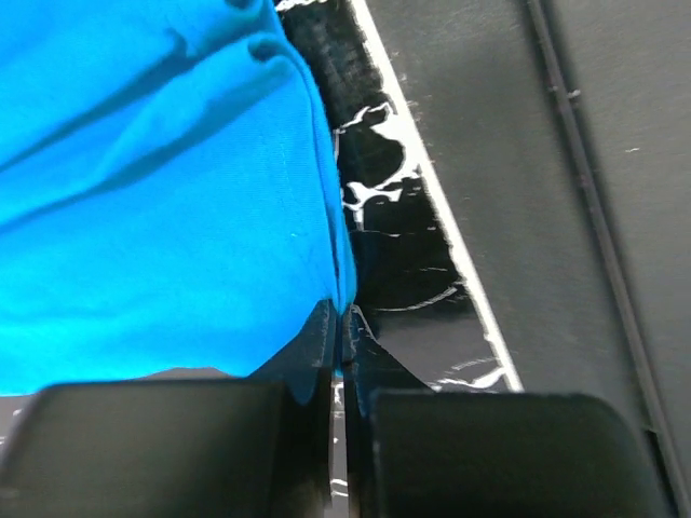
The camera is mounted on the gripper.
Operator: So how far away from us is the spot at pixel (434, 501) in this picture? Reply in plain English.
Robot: That's 1.4 inches.
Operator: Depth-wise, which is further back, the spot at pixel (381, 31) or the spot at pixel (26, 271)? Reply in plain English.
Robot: My answer is the spot at pixel (26, 271).
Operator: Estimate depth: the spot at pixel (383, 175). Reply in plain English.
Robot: Somewhere near 5.1 inches.
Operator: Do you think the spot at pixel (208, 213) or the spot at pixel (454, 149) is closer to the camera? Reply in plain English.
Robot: The closer one is the spot at pixel (454, 149).
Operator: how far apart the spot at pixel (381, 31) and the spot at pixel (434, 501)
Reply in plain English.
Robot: Close to 4.5 inches.
